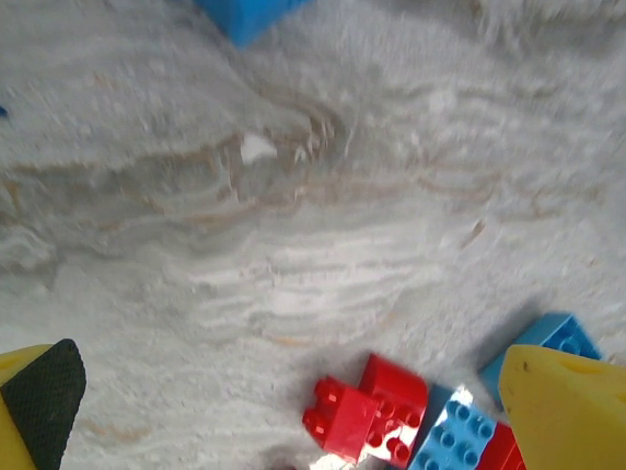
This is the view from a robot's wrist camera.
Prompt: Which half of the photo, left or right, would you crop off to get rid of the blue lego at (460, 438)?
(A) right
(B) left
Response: (A) right

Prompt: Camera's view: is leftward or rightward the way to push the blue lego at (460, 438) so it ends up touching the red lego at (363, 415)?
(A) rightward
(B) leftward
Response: (B) leftward

